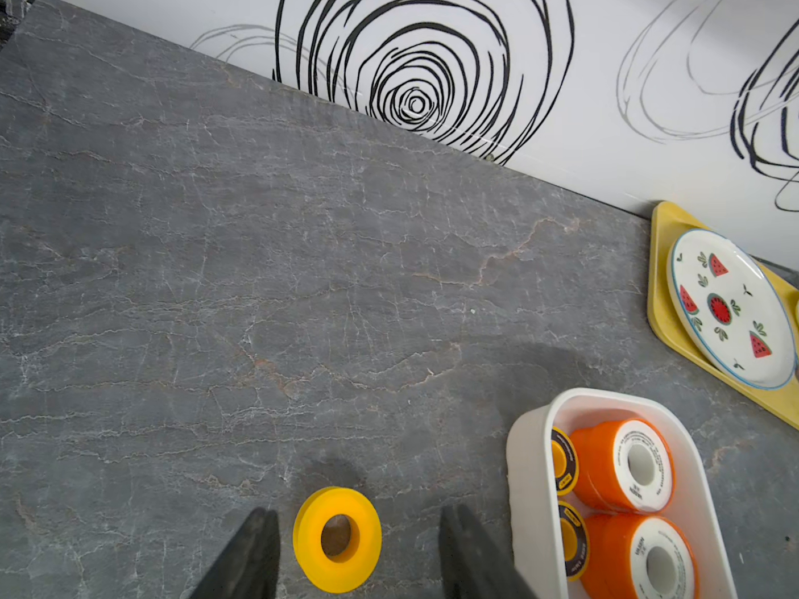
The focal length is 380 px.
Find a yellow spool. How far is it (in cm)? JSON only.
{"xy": [337, 573], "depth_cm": 24.7}
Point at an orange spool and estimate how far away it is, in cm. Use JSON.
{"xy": [641, 580], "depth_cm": 28.5}
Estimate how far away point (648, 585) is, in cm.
28.6
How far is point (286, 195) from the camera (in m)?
0.362
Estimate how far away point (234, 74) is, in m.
0.392
